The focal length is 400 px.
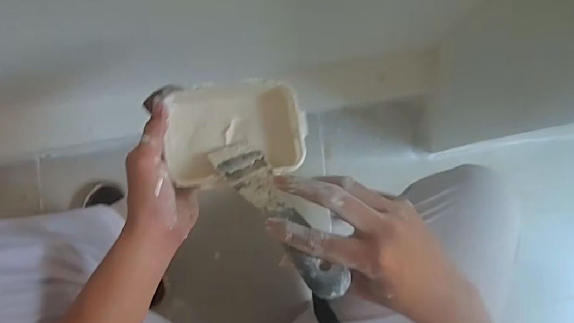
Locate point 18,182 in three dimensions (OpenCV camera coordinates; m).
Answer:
(-0.558, 0.045, 0.808)

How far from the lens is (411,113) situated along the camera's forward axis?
2.823 ft

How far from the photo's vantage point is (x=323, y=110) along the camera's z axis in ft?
2.794

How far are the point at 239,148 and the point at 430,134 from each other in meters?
0.576

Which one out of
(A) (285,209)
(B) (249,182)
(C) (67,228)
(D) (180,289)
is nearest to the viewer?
(A) (285,209)

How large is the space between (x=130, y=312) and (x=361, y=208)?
238 millimetres

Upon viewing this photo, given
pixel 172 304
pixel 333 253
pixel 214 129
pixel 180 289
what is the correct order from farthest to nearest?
1. pixel 180 289
2. pixel 172 304
3. pixel 214 129
4. pixel 333 253

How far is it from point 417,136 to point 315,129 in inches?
8.73

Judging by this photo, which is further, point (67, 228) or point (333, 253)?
point (67, 228)

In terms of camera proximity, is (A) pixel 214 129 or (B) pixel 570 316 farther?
(B) pixel 570 316

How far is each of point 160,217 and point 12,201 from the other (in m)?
0.633

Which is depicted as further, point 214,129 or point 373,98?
point 373,98

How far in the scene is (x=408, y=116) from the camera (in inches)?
33.95

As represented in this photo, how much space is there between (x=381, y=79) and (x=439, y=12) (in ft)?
0.543

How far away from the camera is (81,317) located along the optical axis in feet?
1.147

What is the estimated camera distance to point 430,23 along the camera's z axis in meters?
0.808

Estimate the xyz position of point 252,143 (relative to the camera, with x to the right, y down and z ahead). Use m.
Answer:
(-0.037, -0.019, 0.428)

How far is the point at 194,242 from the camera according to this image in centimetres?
93.0

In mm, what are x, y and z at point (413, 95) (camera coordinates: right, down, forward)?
(268, -139, 851)

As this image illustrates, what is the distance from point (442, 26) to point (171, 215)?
67.9 centimetres

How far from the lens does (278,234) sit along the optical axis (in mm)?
315

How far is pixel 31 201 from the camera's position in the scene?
0.818 metres

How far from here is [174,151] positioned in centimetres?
41.6
